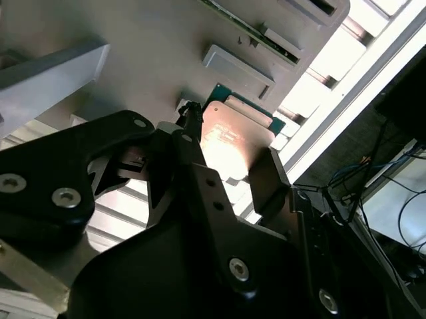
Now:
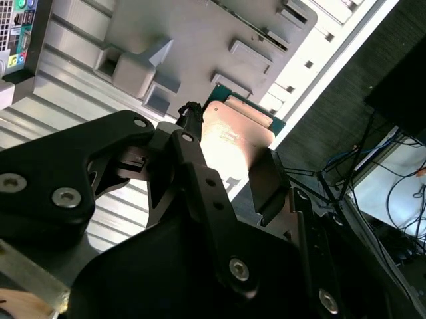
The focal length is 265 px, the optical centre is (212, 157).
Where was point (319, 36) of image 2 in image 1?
[349, 40]
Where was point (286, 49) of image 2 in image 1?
[296, 60]
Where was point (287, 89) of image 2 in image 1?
[295, 119]
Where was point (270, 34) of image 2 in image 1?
[269, 35]
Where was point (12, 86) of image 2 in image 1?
out of view
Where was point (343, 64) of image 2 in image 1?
[386, 82]
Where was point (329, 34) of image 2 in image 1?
[367, 34]
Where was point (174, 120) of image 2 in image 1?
hidden
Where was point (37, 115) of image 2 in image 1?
out of view
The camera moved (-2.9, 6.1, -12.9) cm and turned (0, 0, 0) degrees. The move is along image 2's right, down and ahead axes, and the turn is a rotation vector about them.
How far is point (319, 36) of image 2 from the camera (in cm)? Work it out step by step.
Match in image 1: (349, 40)
Lens distortion: small
Without the rotation = (349, 40) rotated by (0, 0, 0) degrees = (349, 40)
Shift in x = 349 - 319 = 30 px
Pixels from centre = 349 - 212 = 137 px
Depth = (focal length · move right - pixels from centre · move ahead) / shift = (265 · (-2.9) - 137 · (-12.9)) / 30 = (-768.5 - (-1767.3)) / 30 = 998.8 / 30 = 33.3 cm
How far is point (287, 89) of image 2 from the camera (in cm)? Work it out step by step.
Match in image 1: (295, 119)
Lens distortion: small
Without the rotation = (295, 119) rotated by (0, 0, 0) degrees = (295, 119)
Shift in y = 119 - 89 = 30 px
Pixels from centre = 119 - 157 = -38 px
Depth = (focal length · move down - pixels from centre · move ahead) / shift = (265 · 6.1 - (-38) · (-12.9)) / 30 = (1616.5 - 490.2) / 30 = 1126.3 / 30 = 37.5 cm
